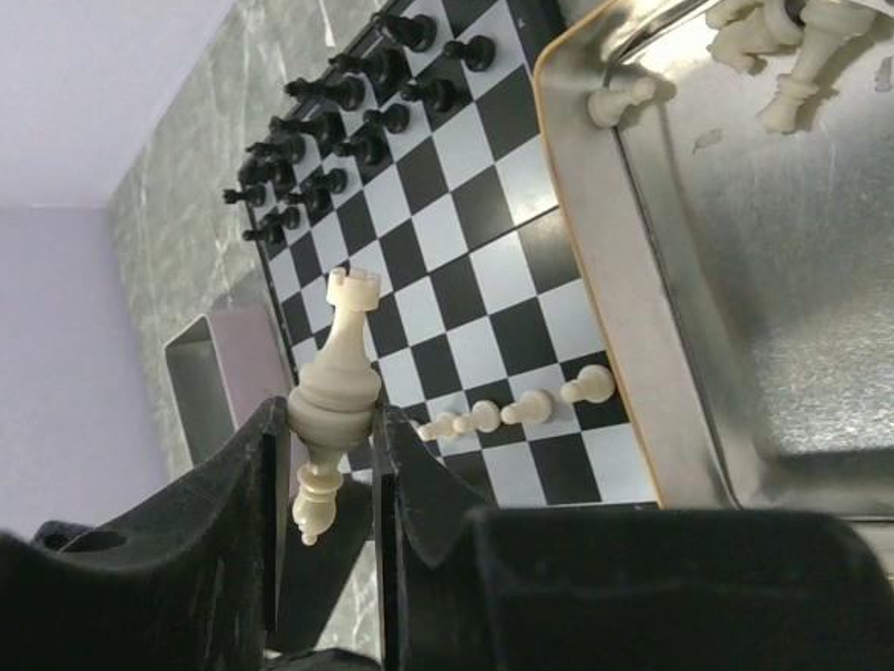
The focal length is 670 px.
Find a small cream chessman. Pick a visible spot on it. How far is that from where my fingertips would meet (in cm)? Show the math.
Where the fingertips would meet: pixel (336, 419), depth ≈ 14.9 cm
Small cream chessman: pixel (334, 396), depth ≈ 14.1 cm
Forward = object depth - fingertip depth = 14.1 - 14.9 = -0.8 cm
Right of the fingertips ≈ 0.0 cm
Down from the fingertips ≈ -0.6 cm
Total distance = √(forward² + right² + down²) = √((-0.8)² + 0.0² + (-0.6)²) = 1.0 cm
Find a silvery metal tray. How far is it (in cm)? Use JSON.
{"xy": [790, 255], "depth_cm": 22.9}
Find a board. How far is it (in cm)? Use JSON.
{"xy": [443, 219], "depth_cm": 34.1}
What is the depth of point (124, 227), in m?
0.778
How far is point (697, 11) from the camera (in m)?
0.239
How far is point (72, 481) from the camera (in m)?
0.756
